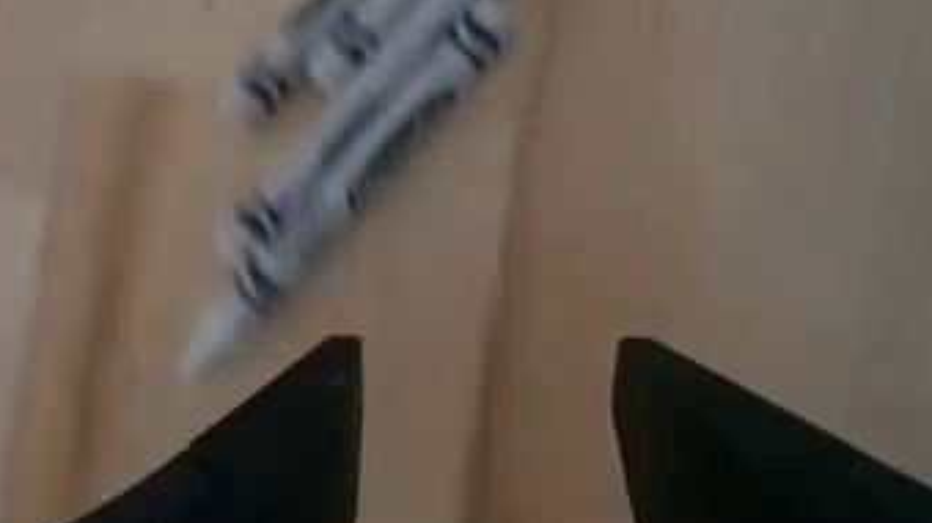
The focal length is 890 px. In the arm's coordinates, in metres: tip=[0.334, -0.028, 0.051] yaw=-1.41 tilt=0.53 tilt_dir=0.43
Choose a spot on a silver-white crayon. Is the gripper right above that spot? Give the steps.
Silver-white crayon: pixel (273, 70)
Where the gripper would land: (518, 380)
Offset right in the image ≈ -0.044 m
Offset up in the image ≈ 0.059 m
Image right, in the arm's axes = (cos(yaw), sin(yaw)) = (cos(-1.41), sin(-1.41)) = (0.160, -0.987)
Image up, in the arm's axes = (-sin(yaw), cos(yaw)) = (0.987, 0.160)
Move = offset right · image right + offset up · image up = -0.044 · (0.160, -0.987) + 0.059 · (0.987, 0.160) = (0.051, 0.053) m
Target = tip + move = (0.334, -0.028) + (0.051, 0.053) = (0.385, 0.025) m
Distance to move = √(0.051² + 0.053²) = 0.074 m
Lined up (within 0.02 m)? 0.074 ≥ 0.02, so no
